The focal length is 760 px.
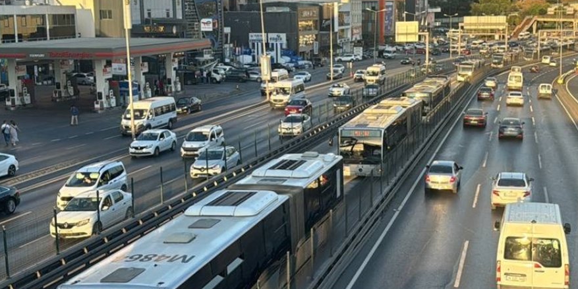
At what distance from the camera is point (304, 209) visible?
64.4ft

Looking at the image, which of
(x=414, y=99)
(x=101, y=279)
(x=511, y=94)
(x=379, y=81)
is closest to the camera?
(x=101, y=279)

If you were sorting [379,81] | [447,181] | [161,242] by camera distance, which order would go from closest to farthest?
1. [161,242]
2. [447,181]
3. [379,81]

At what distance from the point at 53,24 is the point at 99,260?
213 feet

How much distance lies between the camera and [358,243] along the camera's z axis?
2191 cm

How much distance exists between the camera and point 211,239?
1398 cm

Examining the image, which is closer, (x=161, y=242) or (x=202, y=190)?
(x=161, y=242)

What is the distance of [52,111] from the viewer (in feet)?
194

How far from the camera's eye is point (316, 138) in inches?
1707

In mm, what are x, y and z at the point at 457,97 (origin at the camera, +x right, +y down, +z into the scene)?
(14145, -3950, 63140)

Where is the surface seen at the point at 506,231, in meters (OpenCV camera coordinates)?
(4.77, 1.92, 16.47)

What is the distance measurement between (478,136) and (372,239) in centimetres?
2482

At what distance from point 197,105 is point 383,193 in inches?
1308

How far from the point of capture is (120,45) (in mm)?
59561

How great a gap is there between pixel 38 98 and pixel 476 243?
177 feet

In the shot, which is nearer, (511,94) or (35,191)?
(35,191)

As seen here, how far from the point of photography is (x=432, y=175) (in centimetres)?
2870

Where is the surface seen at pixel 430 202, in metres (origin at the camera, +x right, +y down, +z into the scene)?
(5.17, 2.11, 27.64)

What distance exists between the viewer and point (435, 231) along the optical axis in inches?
921

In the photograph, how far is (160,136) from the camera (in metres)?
39.2

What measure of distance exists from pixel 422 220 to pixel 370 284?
279 inches

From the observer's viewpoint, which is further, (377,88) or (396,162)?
(377,88)

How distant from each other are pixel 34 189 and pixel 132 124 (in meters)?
12.3
